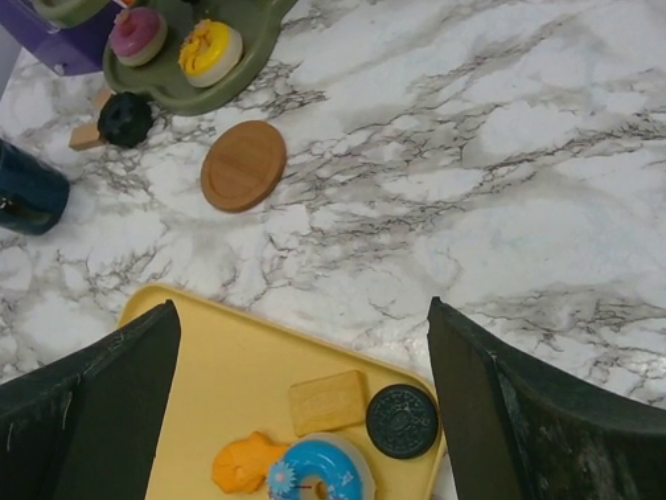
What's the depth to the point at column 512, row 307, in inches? 13.1 in
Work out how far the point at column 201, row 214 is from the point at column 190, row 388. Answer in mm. 158 mm
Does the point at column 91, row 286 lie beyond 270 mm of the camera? Yes
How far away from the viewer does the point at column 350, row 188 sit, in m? 0.418 m
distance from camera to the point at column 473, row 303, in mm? 345 mm
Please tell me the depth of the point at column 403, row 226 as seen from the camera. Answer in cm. 38.6 cm
